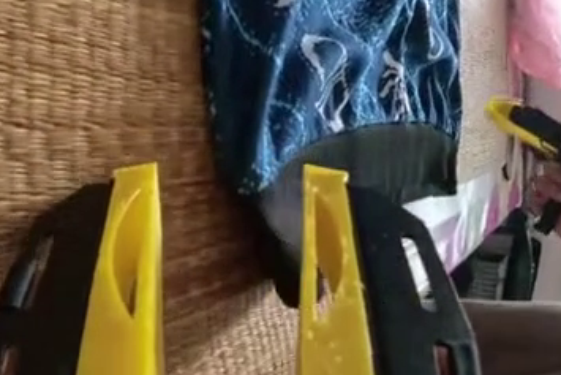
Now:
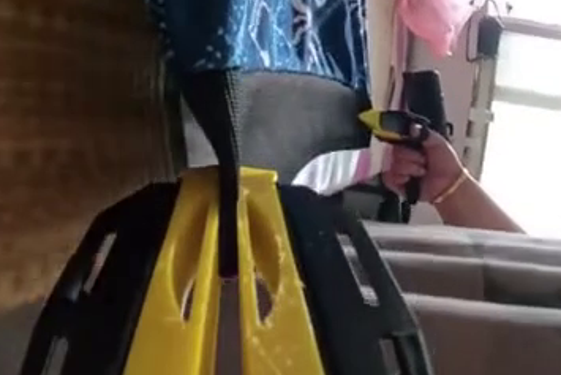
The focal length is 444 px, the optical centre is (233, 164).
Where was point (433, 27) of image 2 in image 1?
[547, 64]
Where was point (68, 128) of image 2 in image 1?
[222, 289]
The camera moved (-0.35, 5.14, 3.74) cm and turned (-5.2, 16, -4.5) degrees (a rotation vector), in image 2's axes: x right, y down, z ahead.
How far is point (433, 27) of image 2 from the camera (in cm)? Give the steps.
Match in image 1: (547, 64)
Lens distortion: too large to triangulate
Depth ≈ 110.8 cm
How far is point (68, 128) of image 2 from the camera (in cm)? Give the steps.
Match in image 1: (222, 289)
Lens distortion: too large to triangulate
Depth ≈ 16.4 cm
